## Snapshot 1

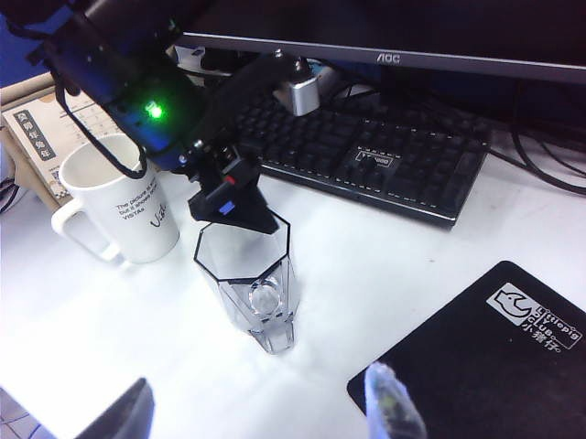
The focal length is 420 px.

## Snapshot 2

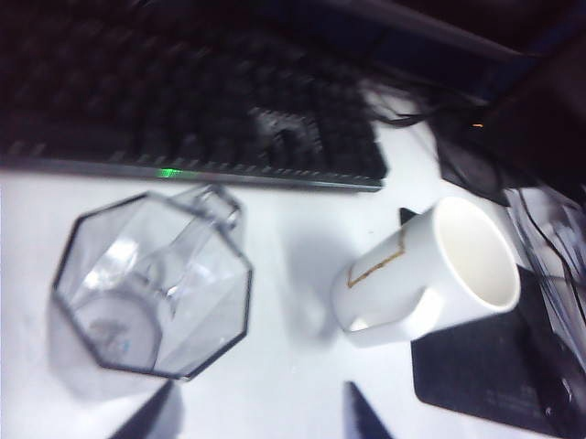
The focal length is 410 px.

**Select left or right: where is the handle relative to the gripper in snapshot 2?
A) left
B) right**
B

